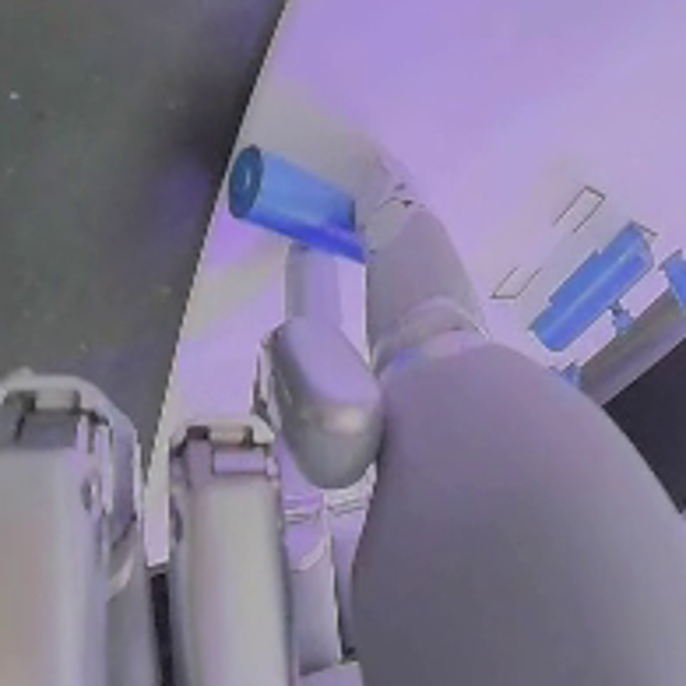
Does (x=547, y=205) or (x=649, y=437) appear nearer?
(x=547, y=205)

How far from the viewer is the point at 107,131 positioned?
93mm

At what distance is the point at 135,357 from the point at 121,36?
9.2cm

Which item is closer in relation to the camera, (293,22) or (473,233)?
(293,22)

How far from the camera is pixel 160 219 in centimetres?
11.8

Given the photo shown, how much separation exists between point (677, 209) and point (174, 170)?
0.826 ft

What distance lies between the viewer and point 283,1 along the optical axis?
88 mm

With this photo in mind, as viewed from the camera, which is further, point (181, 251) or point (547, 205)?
point (547, 205)

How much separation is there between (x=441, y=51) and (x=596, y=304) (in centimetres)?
12.7

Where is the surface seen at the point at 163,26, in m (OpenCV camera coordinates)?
(-0.036, -0.049, 0.082)

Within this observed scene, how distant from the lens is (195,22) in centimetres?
8.4

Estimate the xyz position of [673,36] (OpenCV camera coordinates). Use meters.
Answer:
(0.107, -0.085, 0.122)

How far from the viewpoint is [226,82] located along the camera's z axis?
98 millimetres

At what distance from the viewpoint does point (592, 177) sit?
0.166 m

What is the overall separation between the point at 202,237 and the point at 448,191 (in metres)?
0.074

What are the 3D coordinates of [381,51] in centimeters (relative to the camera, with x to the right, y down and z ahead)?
(0.7, -5.3, 10.0)

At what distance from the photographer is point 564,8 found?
0.104m

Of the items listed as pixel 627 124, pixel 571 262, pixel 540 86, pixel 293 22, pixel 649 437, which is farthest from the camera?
pixel 649 437

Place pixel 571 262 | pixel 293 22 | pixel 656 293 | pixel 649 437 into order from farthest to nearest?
1. pixel 649 437
2. pixel 656 293
3. pixel 571 262
4. pixel 293 22

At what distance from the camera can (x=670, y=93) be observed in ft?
0.467

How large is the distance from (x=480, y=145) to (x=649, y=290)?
0.870ft

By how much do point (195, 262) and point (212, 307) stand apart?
0.016 metres

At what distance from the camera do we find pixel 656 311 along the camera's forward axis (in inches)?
15.72
